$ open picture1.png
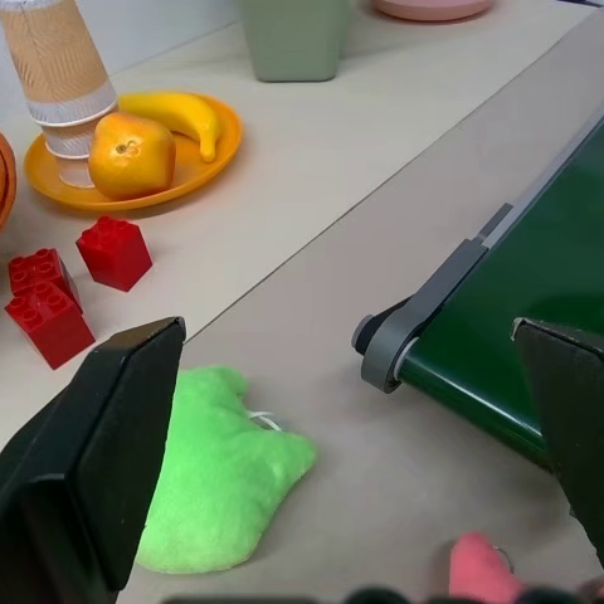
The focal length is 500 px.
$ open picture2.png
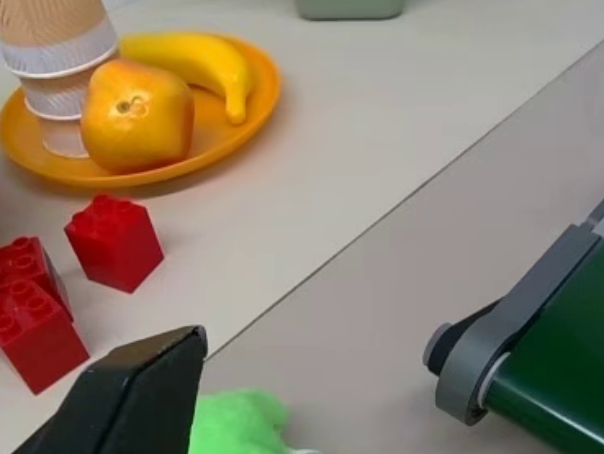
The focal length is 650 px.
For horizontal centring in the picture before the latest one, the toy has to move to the right.
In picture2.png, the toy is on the left.
